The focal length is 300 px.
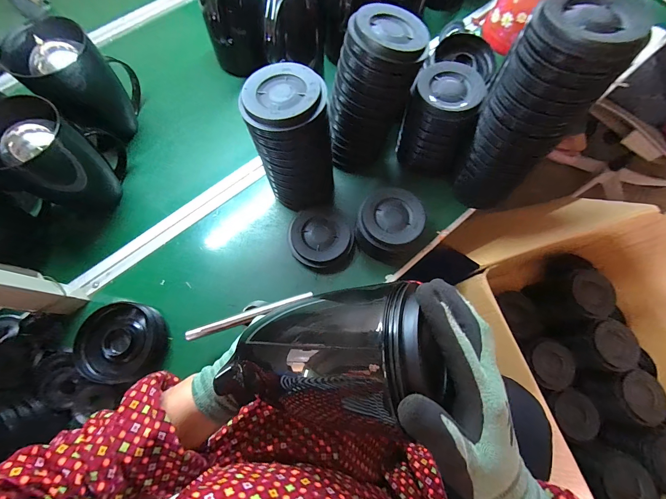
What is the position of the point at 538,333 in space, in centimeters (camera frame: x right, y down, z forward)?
(62.5, 25.6, 89.9)

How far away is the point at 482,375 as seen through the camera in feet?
0.708

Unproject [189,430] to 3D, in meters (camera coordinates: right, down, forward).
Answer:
(-0.154, 0.195, 0.318)

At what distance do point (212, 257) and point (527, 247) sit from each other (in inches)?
25.03

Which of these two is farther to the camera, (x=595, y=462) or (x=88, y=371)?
(x=595, y=462)

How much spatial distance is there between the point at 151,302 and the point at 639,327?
45.39 inches

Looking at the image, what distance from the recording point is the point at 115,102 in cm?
55.0

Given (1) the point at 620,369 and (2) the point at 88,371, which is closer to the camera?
(2) the point at 88,371

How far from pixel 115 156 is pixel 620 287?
1256 millimetres

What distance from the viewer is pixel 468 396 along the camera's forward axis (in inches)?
8.38

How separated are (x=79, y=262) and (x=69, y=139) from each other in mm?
229

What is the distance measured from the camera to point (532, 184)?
1.475m

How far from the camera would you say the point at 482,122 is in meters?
0.470

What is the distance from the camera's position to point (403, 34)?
17.05 inches

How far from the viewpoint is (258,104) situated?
1.313 ft

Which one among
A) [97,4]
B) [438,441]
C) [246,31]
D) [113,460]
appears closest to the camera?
[438,441]

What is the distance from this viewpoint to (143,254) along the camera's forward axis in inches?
21.98

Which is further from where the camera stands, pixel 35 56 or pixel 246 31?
pixel 246 31

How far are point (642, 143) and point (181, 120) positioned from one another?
1423mm

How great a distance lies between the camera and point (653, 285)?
0.714m

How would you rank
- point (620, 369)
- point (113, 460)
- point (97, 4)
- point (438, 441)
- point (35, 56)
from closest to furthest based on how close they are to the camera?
point (438, 441) < point (113, 460) < point (35, 56) < point (620, 369) < point (97, 4)

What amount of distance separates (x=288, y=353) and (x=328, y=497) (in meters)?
0.143

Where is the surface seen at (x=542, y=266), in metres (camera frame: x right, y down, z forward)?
(0.645, 0.054, 0.911)
